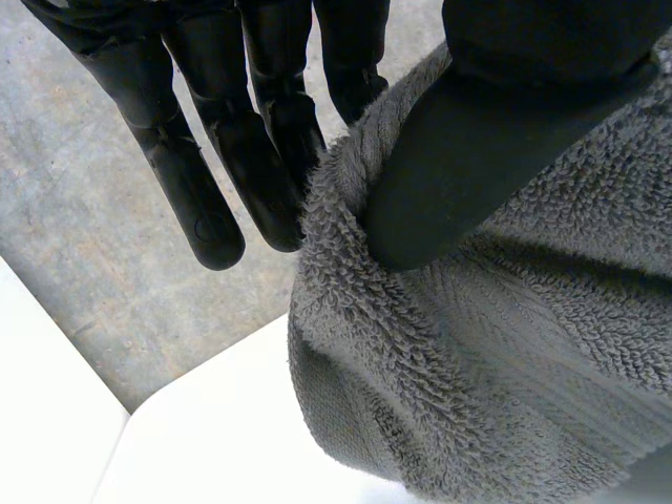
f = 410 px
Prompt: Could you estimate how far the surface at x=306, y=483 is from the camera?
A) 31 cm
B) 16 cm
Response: A) 31 cm

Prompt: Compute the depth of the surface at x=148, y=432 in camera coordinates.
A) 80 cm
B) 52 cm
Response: B) 52 cm

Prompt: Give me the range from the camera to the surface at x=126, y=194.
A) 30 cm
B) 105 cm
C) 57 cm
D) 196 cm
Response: C) 57 cm

